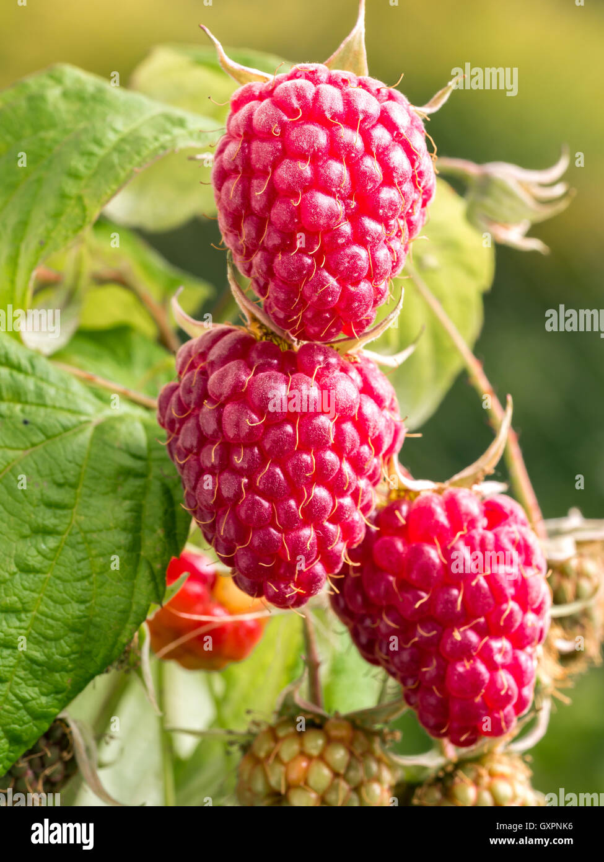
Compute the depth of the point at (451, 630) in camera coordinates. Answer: 0.115 meters
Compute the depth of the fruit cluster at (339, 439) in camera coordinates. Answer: 0.106 meters
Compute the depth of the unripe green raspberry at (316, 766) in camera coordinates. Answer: 0.122 meters
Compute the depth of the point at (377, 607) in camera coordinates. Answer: 0.117 meters
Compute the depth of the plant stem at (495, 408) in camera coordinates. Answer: 0.137 meters
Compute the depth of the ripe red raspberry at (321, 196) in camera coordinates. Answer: 0.102 meters
